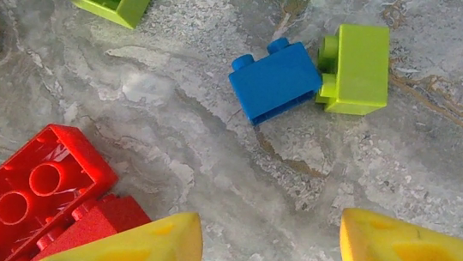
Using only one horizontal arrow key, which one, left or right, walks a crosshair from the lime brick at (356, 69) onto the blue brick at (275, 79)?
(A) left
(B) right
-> A
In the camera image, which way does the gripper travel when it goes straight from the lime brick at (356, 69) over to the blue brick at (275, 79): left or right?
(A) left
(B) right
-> A
